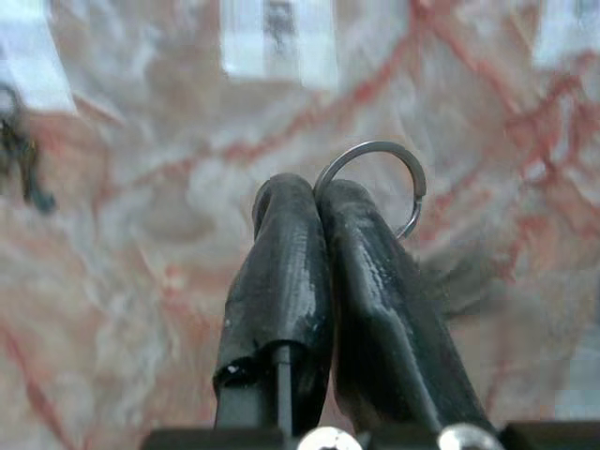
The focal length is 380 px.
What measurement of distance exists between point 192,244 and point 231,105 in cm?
13.6

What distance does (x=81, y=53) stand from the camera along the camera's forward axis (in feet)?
0.926

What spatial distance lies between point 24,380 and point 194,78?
0.350 meters

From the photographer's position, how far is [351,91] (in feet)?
1.107

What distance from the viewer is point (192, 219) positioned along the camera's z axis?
353 millimetres

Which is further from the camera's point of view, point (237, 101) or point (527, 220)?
point (527, 220)

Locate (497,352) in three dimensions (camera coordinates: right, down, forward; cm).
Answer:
(28.9, 19.6, 53.1)

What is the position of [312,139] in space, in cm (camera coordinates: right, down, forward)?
(1.5, -7.1, 34.7)

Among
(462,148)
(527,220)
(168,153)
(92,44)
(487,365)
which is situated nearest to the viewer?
(92,44)

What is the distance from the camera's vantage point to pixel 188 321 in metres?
0.396

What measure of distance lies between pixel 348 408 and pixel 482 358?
54.6cm

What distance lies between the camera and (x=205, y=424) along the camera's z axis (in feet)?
1.509

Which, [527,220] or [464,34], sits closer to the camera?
[464,34]

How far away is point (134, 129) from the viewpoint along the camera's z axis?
31.1cm

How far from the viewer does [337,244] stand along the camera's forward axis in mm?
69

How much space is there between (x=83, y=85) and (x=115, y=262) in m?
0.157

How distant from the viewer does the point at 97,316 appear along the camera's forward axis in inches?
14.62
